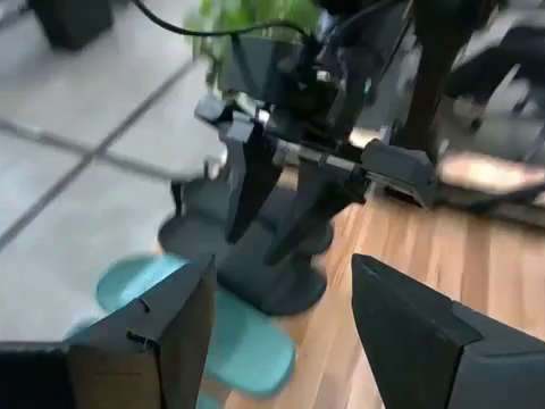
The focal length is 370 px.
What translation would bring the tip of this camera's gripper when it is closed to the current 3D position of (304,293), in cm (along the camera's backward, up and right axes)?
(-33.4, -8.7, 3.3)

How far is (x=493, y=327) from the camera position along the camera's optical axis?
6.6 cm

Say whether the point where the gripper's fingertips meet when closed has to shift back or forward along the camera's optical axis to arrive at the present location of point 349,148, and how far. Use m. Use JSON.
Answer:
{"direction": "forward", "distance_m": 0.161}

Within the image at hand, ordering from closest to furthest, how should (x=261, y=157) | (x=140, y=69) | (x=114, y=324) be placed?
1. (x=114, y=324)
2. (x=261, y=157)
3. (x=140, y=69)

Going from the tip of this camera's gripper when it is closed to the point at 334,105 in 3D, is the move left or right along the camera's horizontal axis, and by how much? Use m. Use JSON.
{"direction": "right", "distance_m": 0.040}

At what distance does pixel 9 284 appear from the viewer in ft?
5.26

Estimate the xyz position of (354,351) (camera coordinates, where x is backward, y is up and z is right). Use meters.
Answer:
(-0.578, -0.230, 0.128)

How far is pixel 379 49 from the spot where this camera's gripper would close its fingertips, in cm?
22.4

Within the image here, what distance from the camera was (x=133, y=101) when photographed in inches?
102.09

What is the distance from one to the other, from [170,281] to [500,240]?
787 millimetres

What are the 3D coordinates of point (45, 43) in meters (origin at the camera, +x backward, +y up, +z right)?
(-3.205, 1.449, -2.042)

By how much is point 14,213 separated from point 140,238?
757mm

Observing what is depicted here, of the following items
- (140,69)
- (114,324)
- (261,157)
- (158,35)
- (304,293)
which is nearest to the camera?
(114,324)

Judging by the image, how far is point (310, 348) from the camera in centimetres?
58.2

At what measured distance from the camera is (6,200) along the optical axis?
1.95 m

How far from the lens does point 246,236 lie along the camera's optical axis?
0.48m

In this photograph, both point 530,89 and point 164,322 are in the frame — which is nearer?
point 164,322

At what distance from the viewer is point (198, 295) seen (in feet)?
0.27

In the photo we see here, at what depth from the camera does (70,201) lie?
76.52 inches

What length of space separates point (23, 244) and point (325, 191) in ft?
6.45

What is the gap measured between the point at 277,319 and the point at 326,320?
0.21 m

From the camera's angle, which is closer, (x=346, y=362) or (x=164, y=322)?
(x=164, y=322)

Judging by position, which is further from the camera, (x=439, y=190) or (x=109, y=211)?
(x=109, y=211)

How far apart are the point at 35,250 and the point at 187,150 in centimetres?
97.6

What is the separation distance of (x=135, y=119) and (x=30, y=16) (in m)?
1.91

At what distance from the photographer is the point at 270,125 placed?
0.29 metres

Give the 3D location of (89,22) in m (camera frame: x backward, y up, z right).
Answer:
(-3.137, 1.596, -1.607)
